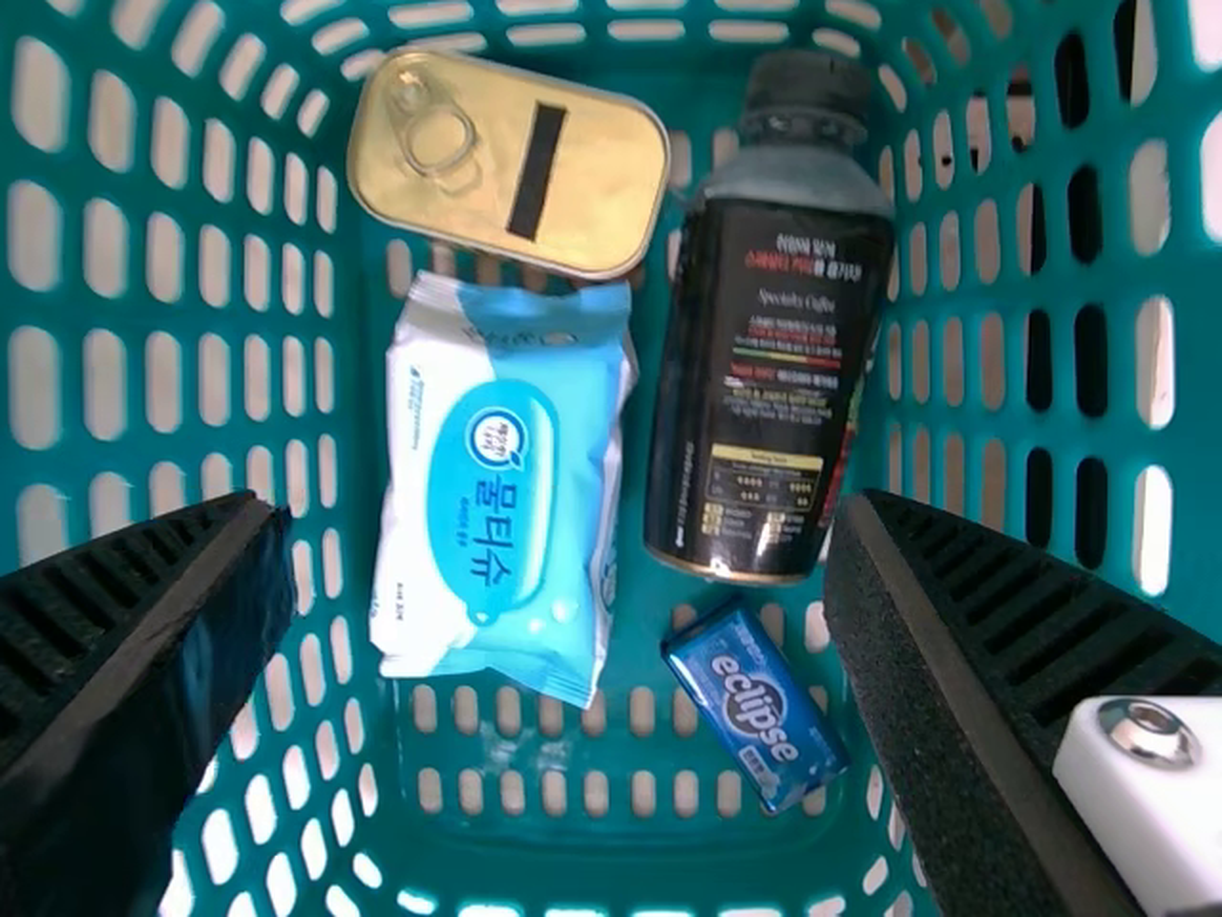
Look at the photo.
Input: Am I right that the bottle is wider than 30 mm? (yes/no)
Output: Yes.
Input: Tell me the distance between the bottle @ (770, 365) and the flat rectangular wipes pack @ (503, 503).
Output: Roughly 97 mm.
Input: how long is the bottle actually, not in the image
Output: Roughly 169 mm.
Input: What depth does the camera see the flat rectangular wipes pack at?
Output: Roughly 248 mm.
